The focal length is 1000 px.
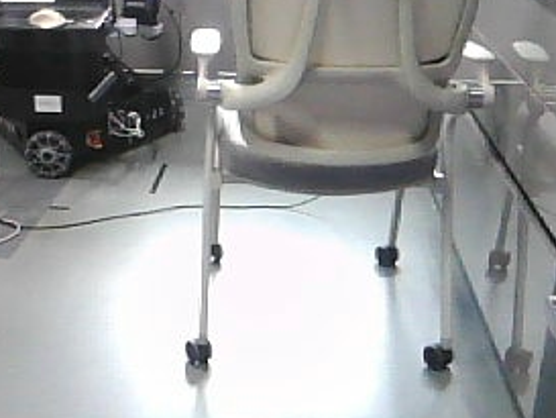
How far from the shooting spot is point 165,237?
266.2cm

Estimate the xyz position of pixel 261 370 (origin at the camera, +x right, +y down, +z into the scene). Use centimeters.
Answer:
(-3.3, 32.5, 201.9)

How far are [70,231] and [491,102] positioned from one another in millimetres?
1229

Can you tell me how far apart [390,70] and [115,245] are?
3.450 feet

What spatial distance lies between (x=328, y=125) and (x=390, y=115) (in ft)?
0.374

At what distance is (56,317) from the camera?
2.190 m

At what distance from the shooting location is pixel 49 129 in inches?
121.75

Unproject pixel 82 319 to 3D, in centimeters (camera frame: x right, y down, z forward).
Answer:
(-43.0, 24.2, 218.6)

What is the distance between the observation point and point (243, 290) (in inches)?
93.05

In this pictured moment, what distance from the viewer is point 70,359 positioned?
2.013 meters

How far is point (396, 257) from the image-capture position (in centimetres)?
255.1

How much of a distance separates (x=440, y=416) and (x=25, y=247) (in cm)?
119.5

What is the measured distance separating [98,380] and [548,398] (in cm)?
85.4

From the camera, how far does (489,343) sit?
7.067ft

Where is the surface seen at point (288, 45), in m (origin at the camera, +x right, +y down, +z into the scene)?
(0.017, -0.292, 1.822)

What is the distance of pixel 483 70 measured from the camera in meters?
1.947

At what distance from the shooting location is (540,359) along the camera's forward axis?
163.0cm
